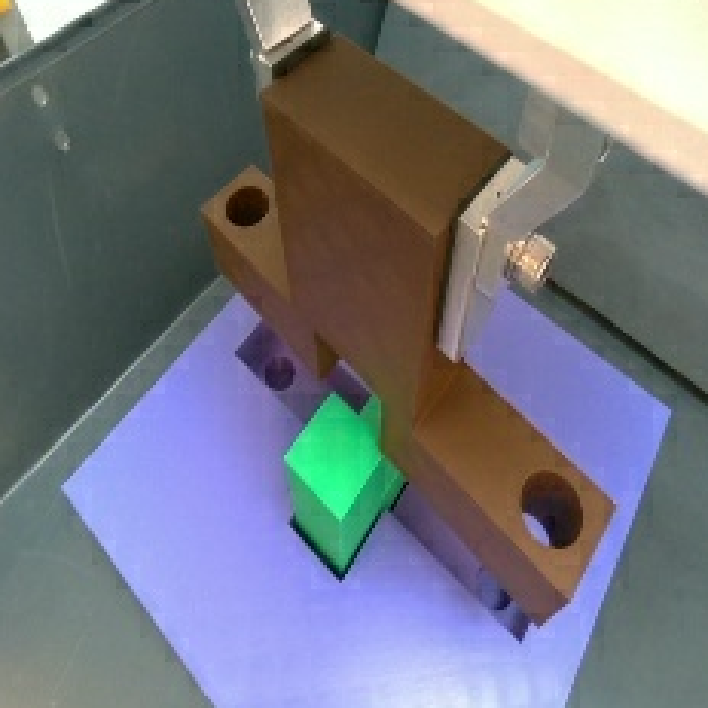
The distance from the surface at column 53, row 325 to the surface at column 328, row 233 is 23 cm.
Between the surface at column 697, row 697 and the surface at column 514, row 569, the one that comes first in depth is the surface at column 514, row 569.
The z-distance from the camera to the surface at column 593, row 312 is 35 cm.
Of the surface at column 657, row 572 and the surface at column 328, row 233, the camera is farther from the surface at column 657, row 572.
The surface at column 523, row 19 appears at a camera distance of 7 cm.
